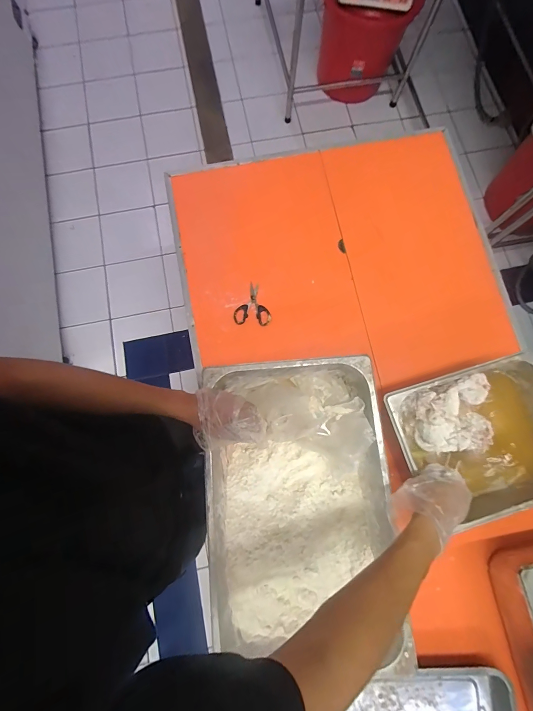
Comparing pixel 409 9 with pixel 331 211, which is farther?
pixel 409 9

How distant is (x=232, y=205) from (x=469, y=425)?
0.815 m

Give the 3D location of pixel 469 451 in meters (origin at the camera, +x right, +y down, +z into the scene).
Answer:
(0.418, 0.197, 0.661)

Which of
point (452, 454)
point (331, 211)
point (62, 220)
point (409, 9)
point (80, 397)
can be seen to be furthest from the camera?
point (62, 220)

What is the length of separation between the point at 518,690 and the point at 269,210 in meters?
1.182

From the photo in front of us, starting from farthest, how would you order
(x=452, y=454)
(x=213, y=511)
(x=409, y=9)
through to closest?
(x=409, y=9) > (x=452, y=454) > (x=213, y=511)

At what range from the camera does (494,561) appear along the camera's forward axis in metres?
0.684

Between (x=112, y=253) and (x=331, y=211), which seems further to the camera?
(x=112, y=253)

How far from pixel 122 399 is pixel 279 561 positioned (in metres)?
0.449

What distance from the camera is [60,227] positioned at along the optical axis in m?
1.901

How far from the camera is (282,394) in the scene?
0.643 metres

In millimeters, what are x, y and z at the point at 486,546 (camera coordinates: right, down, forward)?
(482, 417, 701)

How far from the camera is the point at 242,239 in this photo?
0.921 meters

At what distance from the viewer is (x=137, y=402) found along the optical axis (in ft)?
1.641

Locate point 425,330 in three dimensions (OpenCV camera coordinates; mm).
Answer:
(399, -64, 808)

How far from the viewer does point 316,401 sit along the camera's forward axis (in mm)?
645

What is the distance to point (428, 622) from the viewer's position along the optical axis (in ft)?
2.140

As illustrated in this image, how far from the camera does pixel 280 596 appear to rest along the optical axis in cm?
64.9

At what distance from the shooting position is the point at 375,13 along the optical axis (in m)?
1.590

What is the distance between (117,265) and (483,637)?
2.091 meters

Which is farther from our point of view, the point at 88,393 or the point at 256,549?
the point at 256,549

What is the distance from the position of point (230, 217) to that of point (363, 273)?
1.350 ft

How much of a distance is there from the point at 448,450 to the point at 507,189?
5.107 feet
